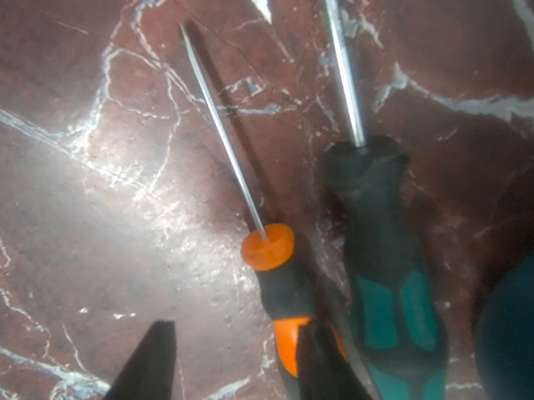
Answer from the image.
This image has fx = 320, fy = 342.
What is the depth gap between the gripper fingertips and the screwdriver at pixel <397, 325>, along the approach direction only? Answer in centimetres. 0.5 centimetres.
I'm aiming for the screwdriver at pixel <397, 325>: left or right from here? Right.
